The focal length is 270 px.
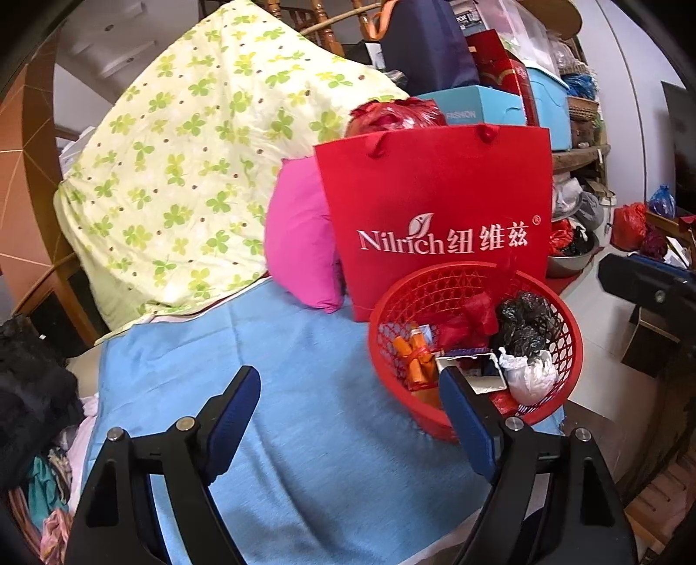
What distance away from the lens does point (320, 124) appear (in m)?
0.621

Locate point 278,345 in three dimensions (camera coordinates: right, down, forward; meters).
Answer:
(-0.136, 0.095, 0.516)

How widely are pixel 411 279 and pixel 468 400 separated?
0.262 metres

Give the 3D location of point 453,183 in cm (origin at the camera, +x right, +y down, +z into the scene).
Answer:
(13.1, -14.0, 28.4)

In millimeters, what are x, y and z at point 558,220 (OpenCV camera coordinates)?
(970, -358, 893)

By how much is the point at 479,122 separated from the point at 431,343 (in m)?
0.515

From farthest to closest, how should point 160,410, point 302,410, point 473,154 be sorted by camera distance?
point 160,410, point 302,410, point 473,154

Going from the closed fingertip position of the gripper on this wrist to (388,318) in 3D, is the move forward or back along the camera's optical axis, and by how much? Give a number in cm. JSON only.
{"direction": "forward", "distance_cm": 18.4}

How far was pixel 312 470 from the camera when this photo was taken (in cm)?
28.5

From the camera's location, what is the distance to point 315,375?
430 millimetres

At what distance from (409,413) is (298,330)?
0.298 metres

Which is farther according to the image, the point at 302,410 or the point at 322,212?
the point at 322,212

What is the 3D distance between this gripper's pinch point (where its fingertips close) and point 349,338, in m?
0.364

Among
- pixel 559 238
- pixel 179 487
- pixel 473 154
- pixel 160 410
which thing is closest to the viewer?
pixel 179 487

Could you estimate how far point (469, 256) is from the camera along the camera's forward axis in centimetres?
34.1

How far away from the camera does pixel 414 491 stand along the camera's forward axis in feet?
0.793

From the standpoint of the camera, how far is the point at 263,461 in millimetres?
302

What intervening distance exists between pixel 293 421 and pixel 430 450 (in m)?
0.197

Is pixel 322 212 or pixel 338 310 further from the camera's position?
pixel 338 310

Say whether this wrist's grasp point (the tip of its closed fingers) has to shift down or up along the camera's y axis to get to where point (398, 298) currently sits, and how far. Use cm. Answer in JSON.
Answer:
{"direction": "up", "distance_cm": 3.4}

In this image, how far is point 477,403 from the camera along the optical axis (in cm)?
8.2

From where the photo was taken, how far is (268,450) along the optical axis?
12.48 inches

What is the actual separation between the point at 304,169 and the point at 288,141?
0.234 meters

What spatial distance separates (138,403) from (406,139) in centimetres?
75.4

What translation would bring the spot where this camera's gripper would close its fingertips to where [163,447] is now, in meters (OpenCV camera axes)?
(-0.056, 0.011, -0.073)

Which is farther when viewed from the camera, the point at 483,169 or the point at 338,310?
the point at 338,310

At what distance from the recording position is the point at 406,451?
28.3cm
